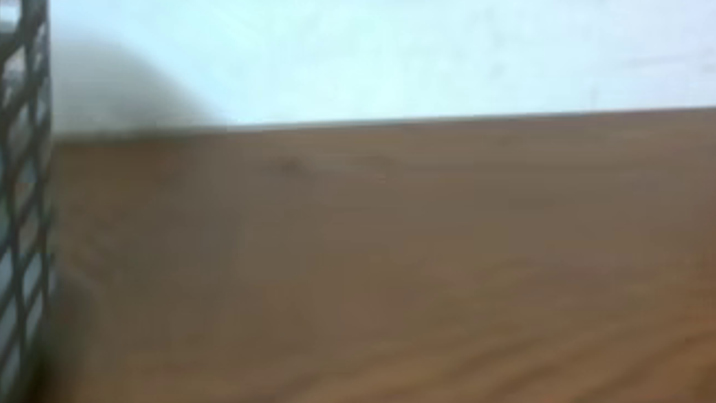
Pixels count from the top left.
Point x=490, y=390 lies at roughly 36.5 cm from the camera.
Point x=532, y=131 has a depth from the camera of 65.3 cm.
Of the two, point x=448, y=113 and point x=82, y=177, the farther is point x=448, y=113.
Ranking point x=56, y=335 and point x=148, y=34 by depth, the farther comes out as point x=148, y=34.
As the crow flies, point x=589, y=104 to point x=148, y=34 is 40.1 cm.
